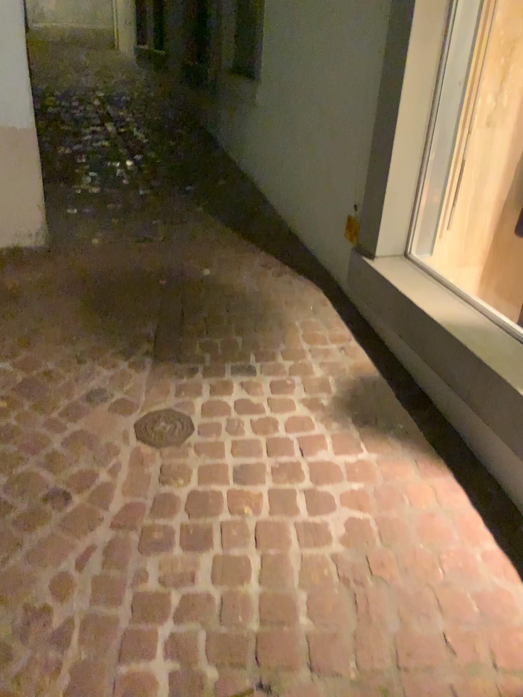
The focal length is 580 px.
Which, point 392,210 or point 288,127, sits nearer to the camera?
point 392,210

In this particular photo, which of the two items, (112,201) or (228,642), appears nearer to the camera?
(228,642)

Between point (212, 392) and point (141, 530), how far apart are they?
25.4 inches

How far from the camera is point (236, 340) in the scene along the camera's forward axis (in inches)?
93.9

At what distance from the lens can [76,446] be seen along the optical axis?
1.79 meters

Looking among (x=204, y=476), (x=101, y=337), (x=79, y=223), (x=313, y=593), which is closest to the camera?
(x=313, y=593)

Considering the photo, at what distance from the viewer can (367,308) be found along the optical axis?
2.57m

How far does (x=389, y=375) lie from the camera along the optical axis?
2242 mm

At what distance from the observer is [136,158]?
14.9 feet

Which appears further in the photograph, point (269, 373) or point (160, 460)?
point (269, 373)

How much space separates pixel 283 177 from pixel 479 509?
244 cm

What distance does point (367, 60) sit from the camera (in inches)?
95.3

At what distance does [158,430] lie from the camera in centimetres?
190

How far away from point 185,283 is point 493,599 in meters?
1.90

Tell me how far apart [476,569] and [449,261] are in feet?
4.97

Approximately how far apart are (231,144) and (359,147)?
7.59 ft

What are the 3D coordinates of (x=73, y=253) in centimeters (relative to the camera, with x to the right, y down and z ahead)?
(-95, -45, 294)

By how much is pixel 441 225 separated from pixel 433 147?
35cm

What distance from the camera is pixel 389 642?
4.36 ft

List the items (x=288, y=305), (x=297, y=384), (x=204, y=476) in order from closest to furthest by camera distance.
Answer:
1. (x=204, y=476)
2. (x=297, y=384)
3. (x=288, y=305)

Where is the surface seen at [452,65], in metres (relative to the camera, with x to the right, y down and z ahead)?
(0.73, -1.05, 2.21)

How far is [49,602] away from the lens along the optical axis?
1359mm

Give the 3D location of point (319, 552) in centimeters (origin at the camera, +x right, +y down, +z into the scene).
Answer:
(15, 56, 152)
